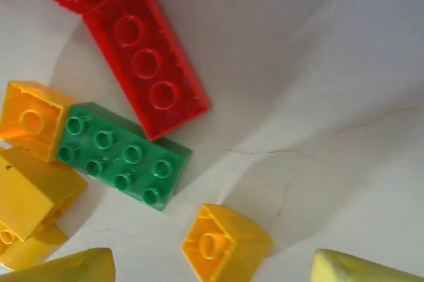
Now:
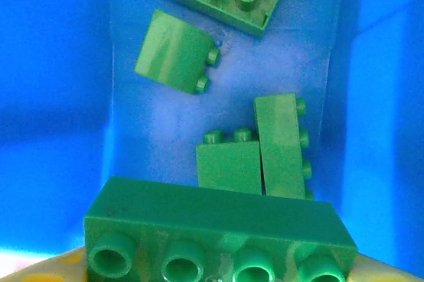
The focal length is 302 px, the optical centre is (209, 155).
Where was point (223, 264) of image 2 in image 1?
moved
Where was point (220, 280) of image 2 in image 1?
moved
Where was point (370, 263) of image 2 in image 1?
moved
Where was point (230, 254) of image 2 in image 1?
moved
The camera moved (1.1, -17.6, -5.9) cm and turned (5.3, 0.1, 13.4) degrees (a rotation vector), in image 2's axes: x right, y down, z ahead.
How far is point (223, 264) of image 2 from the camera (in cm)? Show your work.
Same point in image 1: it moved, so can't triangulate
Estimated depth ≈ 7.2 cm
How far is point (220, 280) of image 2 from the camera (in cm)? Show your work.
Same point in image 1: it moved, so can't triangulate
Estimated depth ≈ 7.4 cm
